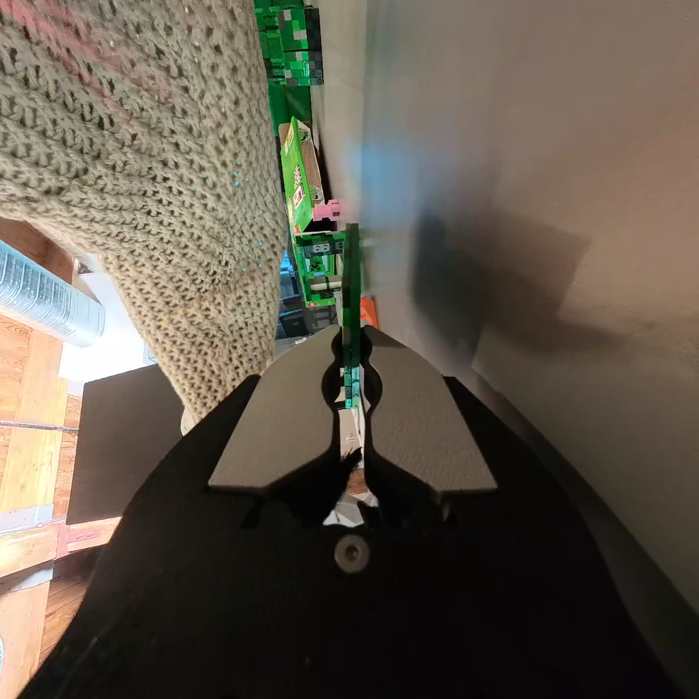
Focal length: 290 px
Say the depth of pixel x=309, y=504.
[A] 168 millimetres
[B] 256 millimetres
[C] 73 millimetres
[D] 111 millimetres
C
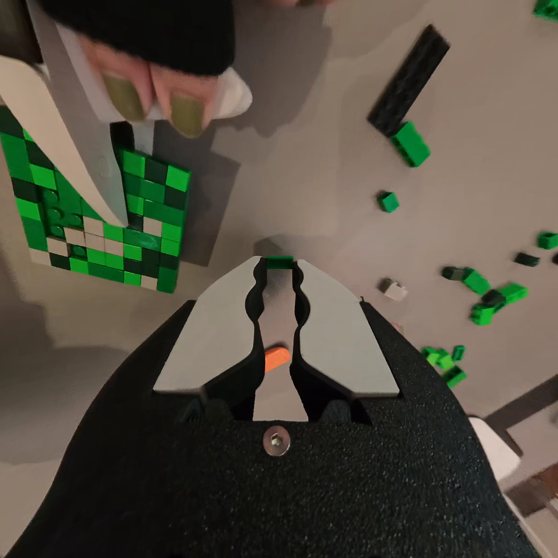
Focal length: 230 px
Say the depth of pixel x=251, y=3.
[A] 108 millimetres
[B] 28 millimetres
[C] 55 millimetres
A
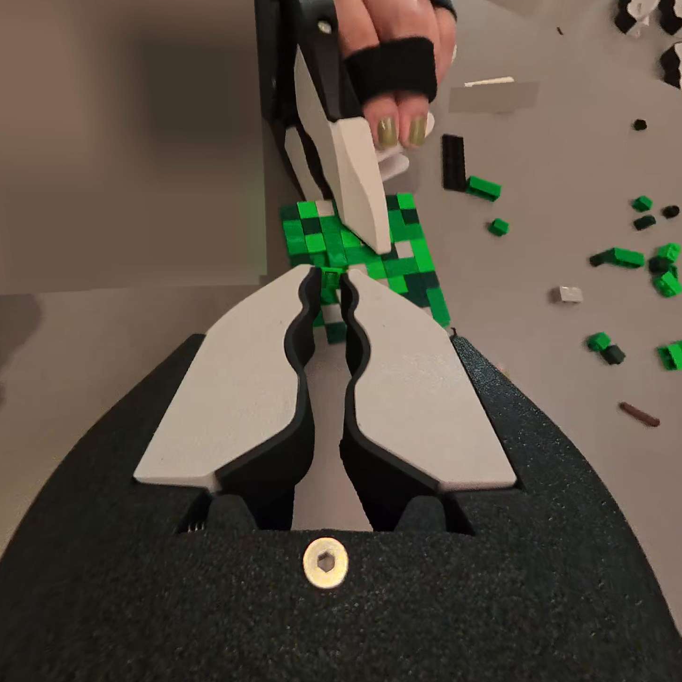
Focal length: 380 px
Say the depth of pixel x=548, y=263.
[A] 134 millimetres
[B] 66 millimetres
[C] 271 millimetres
C
